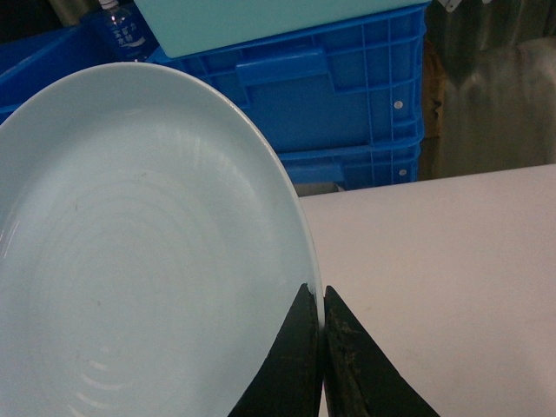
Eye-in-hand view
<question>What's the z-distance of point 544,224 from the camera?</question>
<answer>About 14.9 in.</answer>
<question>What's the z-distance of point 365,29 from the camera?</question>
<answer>About 14.0 in.</answer>
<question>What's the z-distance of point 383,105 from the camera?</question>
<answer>About 16.5 in.</answer>
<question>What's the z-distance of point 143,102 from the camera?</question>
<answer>About 5.2 in.</answer>
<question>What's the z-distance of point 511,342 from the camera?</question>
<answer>About 12.1 in.</answer>
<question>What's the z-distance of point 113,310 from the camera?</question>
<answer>About 5.3 in.</answer>
